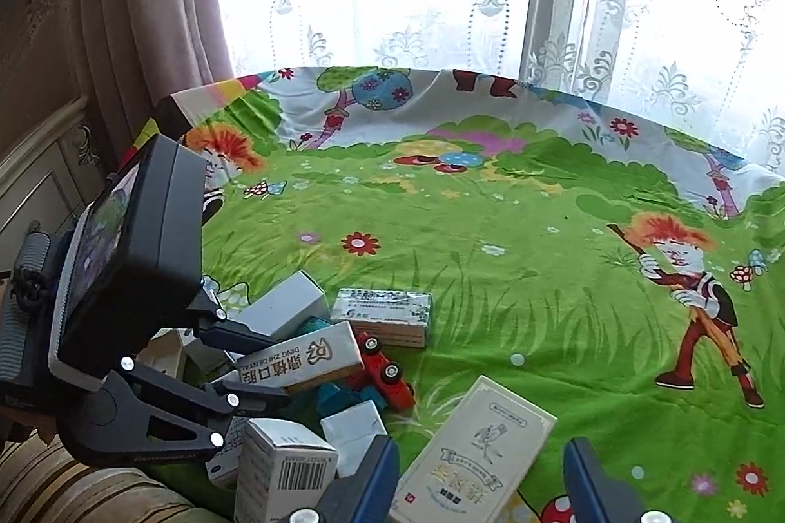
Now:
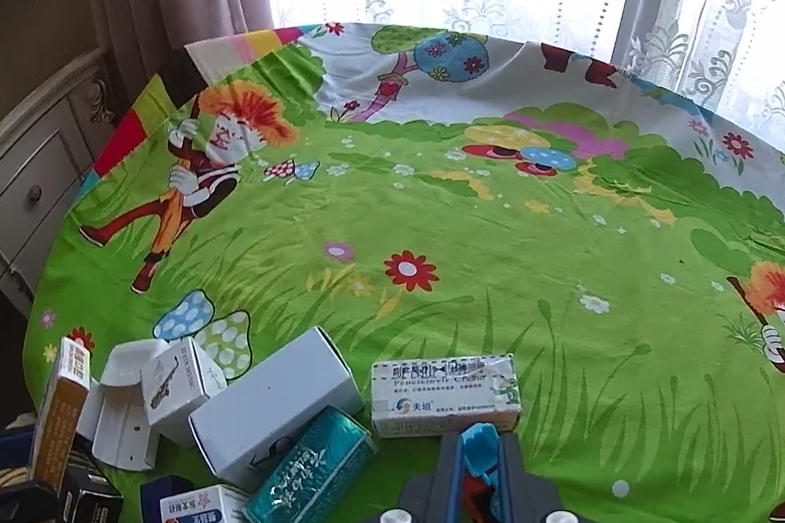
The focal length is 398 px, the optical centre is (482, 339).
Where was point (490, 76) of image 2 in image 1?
[413, 102]
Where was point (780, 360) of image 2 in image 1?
[657, 276]
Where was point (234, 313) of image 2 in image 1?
[236, 285]
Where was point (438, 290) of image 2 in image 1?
[380, 253]
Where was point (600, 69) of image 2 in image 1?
[502, 84]
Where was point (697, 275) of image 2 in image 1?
[578, 225]
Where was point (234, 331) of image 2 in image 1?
[237, 296]
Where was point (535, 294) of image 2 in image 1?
[448, 248]
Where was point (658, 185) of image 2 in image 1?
[550, 167]
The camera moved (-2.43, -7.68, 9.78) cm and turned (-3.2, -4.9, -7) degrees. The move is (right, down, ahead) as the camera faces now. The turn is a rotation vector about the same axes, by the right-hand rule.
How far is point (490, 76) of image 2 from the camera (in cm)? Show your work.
Match in image 1: (413, 102)
Lens distortion: too large to triangulate
Depth ≈ 41.9 cm
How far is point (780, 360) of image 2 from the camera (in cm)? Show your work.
Match in image 1: (657, 276)
Lens distortion: too large to triangulate
Depth ≈ 25.3 cm
